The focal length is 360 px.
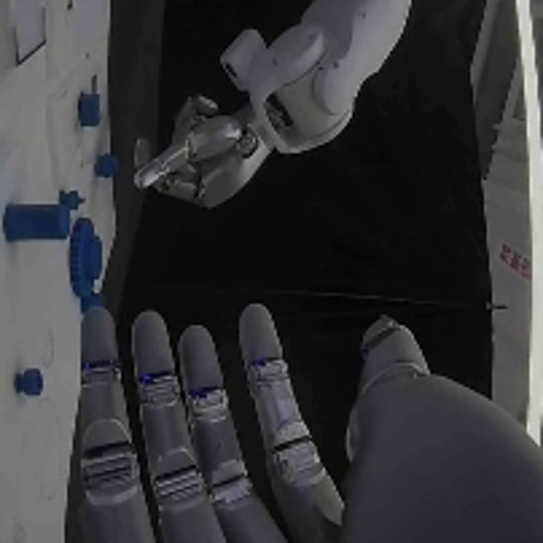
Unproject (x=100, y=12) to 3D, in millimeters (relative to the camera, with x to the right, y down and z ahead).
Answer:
(-158, -184, 290)

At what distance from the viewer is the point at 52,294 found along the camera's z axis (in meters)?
0.259

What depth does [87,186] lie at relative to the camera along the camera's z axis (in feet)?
1.107

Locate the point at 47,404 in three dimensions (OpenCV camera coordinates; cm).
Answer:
(-17.0, 6.9, 24.2)

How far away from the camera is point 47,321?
0.814ft

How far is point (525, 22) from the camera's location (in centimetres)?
148.7

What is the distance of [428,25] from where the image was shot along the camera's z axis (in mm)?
1113

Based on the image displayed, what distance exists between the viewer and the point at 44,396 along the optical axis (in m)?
0.237

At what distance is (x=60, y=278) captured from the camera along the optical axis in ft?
0.907

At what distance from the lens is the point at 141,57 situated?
528 mm

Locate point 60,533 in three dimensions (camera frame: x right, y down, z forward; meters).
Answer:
(-0.175, 0.149, 0.234)

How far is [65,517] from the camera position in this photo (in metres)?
0.255
